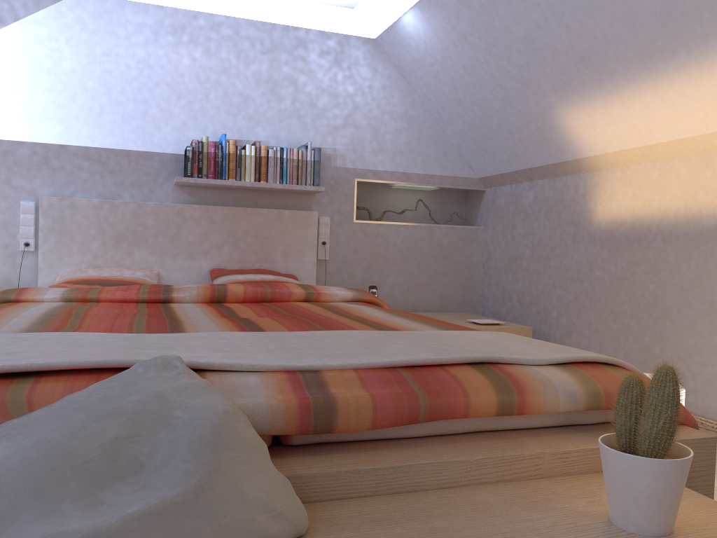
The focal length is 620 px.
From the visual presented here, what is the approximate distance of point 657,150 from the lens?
302 centimetres

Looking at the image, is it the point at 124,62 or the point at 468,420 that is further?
the point at 124,62

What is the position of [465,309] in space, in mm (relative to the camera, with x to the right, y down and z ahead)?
(795, 298, 4590)

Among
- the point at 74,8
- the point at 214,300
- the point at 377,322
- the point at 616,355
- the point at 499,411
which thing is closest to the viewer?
the point at 499,411

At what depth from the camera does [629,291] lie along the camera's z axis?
3230 mm

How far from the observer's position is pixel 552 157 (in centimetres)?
372

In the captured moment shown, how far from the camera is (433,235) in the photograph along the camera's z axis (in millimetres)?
4481

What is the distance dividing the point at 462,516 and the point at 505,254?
345 cm

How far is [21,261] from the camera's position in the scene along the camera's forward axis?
361cm

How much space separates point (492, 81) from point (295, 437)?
2952 millimetres

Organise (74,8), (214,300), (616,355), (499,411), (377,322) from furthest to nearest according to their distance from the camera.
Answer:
(74,8)
(616,355)
(214,300)
(377,322)
(499,411)

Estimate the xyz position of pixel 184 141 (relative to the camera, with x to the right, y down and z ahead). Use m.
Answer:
(-1.09, -0.80, 3.88)

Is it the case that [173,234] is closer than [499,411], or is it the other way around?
[499,411]

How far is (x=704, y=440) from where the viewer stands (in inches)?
53.9

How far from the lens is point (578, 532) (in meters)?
1.00

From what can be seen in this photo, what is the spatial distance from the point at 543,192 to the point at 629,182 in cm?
73

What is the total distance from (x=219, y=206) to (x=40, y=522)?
324 cm

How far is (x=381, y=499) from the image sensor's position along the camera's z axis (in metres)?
1.10

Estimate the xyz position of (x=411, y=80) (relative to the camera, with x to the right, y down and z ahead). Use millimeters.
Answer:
(367, -1305, 4312)

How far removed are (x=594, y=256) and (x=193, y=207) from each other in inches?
93.9

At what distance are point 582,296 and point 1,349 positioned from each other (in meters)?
3.06

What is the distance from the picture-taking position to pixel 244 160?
382cm

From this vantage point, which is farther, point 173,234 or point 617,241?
point 173,234
